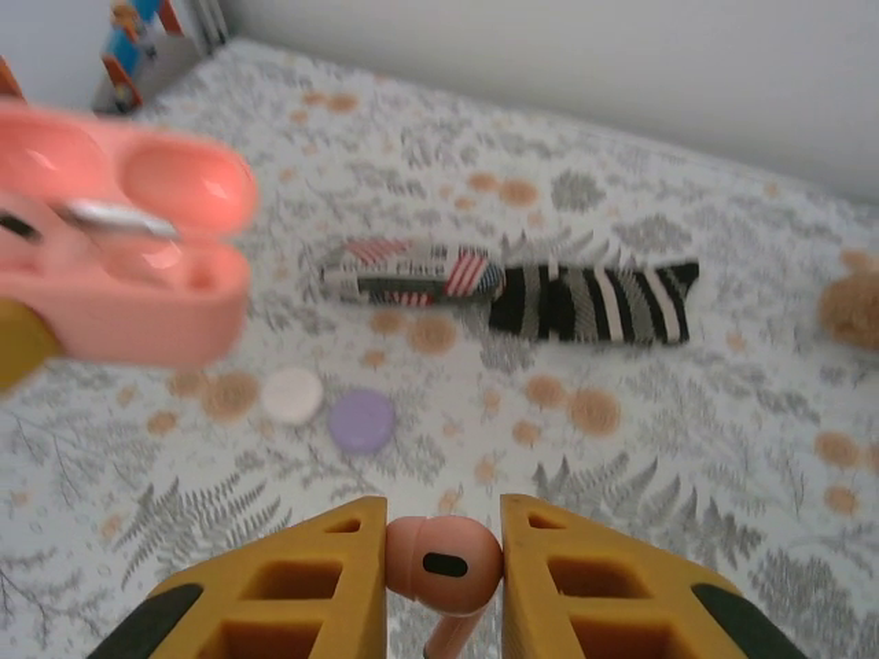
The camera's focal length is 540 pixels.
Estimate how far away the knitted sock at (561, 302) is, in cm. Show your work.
Actual span ≈ 16.0 cm
Edge pixels: (493, 302), (683, 302)
Span in the image = 683 − 493 = 190 px
Depth = focal length × actual span / span in the image = 540 × 16.0 / 190 = 45.5 cm
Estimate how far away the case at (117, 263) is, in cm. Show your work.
Actual span ≈ 5.3 cm
Edge pixels: (108, 361), (131, 123)
Span in the image = √((131 − 108)² + (361 − 123)²) = 239 px
Depth = focal length × actual span / span in the image = 540 × 5.3 / 239 = 12.0 cm
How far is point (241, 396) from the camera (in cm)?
44.1
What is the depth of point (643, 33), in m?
0.564
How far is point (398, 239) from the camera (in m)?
0.502
